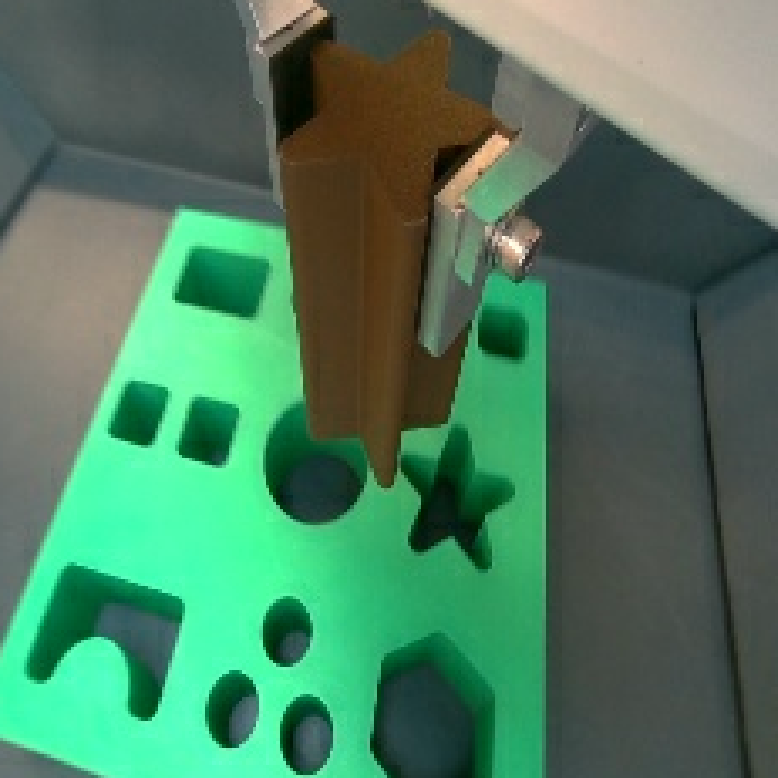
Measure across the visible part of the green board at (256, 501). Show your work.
True size ≈ 22.9 cm
Opposite edges: (62, 501), (543, 501)
Size in the image = 543 - 62 = 481 px
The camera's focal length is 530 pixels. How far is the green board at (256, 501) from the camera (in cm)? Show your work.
Distance = focal length * true size / size in the image = 530 * 22.9 / 481 = 25.2 cm
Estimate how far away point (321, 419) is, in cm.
17.4
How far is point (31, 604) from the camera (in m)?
0.230
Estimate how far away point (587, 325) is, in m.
0.349
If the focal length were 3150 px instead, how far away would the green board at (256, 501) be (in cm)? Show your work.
Distance = focal length * true size / size in the image = 3150 * 22.9 / 481 = 150.0 cm
